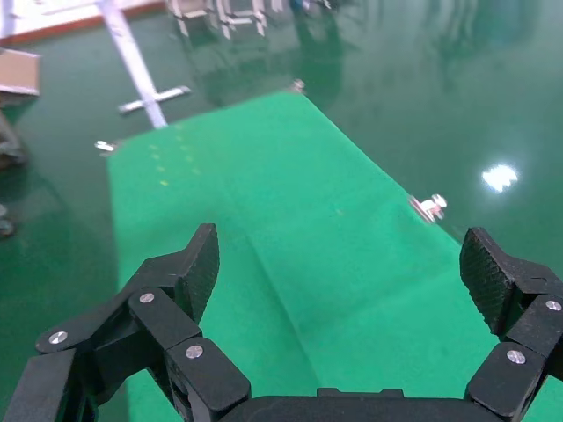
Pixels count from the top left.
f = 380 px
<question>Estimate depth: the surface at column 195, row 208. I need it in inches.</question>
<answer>Estimated at 35.1 inches.</answer>
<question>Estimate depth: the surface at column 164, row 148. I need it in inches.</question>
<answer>Estimated at 43.7 inches.</answer>
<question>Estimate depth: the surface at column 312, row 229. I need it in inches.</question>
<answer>Estimated at 30.1 inches.</answer>
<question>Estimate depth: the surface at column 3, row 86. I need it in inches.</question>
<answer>Estimated at 119.2 inches.</answer>
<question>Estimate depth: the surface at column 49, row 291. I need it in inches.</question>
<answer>Estimated at 63.0 inches.</answer>
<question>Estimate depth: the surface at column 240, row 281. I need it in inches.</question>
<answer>Estimated at 28.1 inches.</answer>
